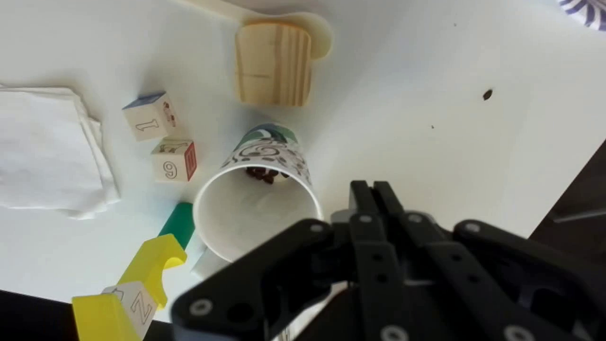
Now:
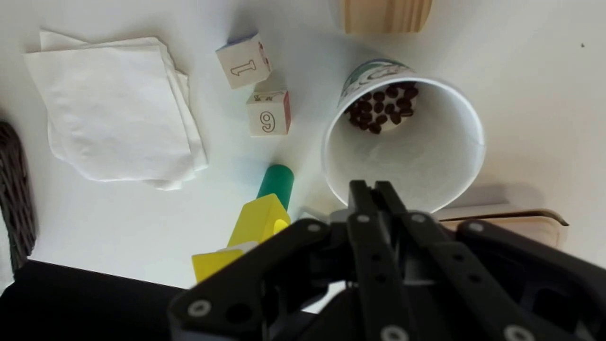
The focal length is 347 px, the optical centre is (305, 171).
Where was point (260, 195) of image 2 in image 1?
[161, 233]
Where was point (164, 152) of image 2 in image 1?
[76, 186]
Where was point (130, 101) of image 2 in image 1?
[44, 140]
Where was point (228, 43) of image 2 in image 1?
[137, 100]
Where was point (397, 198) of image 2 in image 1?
on the gripper
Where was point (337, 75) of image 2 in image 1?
[236, 134]
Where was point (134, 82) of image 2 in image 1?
[48, 123]
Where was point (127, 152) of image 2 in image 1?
[39, 184]
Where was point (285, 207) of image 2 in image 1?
[183, 245]
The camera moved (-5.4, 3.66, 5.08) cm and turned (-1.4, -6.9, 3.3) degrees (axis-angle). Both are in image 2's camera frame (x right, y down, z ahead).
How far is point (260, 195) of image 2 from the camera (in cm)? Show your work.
Same point in image 1: (161, 233)
Lens distortion: small
Without the rotation = (161, 233) rotated by (1.4, 6.9, -3.3) degrees = (212, 229)
Disparity in x = 212 - 260 = -48 px
Pixels from centre = 212 - 305 = -93 px
Depth = (focal length * move right - pixels from centre * move ahead) / disparity = (347 * (-5.4) - (-93) * 5.08) / (-48) = (-1873.8 - (-472.44)) / (-48) = -1401.36 / (-48) = 29.2 cm
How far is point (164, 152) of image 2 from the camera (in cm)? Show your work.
Same point in image 1: (76, 186)
Lens distortion: small
Without the rotation = (76, 186) rotated by (1.4, 6.9, -3.3) degrees = (133, 188)
Disparity in y = 188 - 152 = 36 px
Pixels from centre = 188 - 171 = 17 px
Depth = (focal length * move down - pixels from centre * move ahead) / disparity = (347 * 3.66 - 17 * 5.08) / 36 = (1270.02 - 86.36) / 36 = 1183.66 / 36 = 32.9 cm
